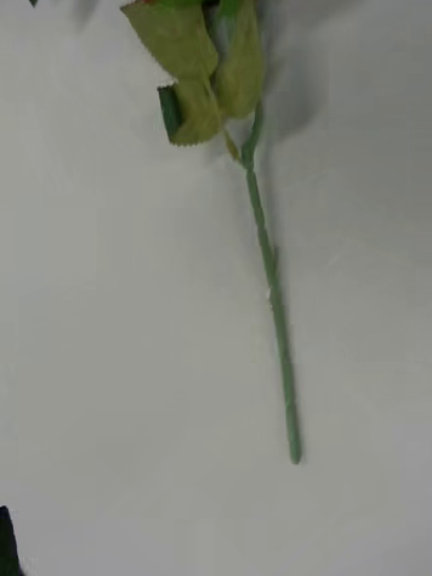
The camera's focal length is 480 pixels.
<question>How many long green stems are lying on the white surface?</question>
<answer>There is one long green stem.</answer>
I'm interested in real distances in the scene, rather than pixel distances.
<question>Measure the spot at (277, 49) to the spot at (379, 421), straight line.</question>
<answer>0.198 m</answer>
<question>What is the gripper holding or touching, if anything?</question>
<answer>No gripper can be clearly seen holding or touching anything in the photo.</answer>
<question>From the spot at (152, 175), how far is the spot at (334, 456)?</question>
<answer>0.188 m</answer>
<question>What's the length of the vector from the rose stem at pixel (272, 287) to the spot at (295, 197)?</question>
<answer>0.049 m</answer>
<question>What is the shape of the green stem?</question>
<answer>It is long, thin and nearly straight, with a small bend near the leaves.</answer>
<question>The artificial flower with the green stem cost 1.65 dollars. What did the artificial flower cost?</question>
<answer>1.65 dollars</answer>
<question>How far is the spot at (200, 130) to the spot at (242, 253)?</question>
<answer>0.068 m</answer>
